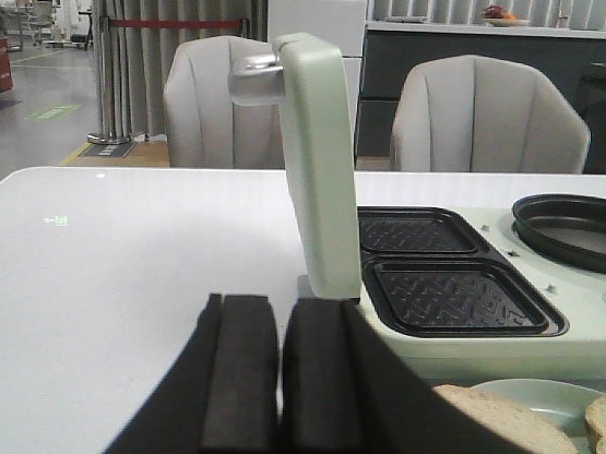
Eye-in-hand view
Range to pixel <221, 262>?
58.4 cm.

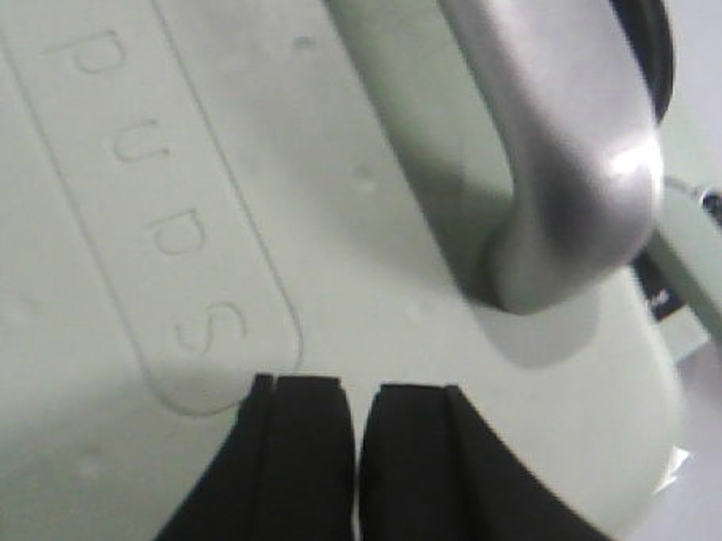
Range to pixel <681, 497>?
35.8 cm.

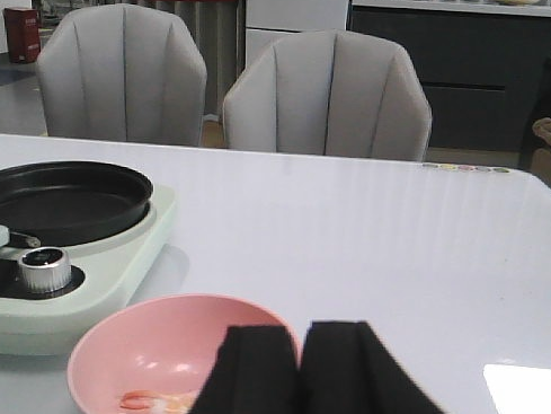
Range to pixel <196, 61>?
168.0 cm.

